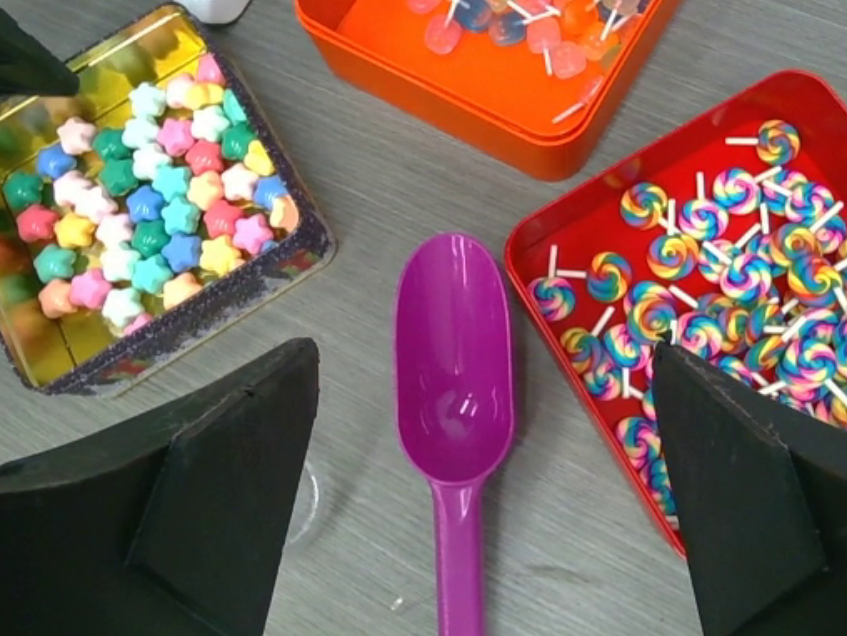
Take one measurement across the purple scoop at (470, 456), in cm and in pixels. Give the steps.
Real size ≈ 4.7 cm
Opposite edges: (408, 458), (505, 456)
Apparent size = √((505 − 408)² + (458 − 456)²) = 97 px
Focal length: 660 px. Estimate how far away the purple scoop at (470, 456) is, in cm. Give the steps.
Depth = focal length × real size / apparent size = 660 × 4.7 / 97 = 32.0 cm
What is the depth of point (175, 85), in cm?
40.2
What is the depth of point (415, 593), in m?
0.339
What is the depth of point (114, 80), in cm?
39.6
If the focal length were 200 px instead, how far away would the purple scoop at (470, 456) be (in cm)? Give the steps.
Depth = focal length × real size / apparent size = 200 × 4.7 / 97 = 9.7 cm
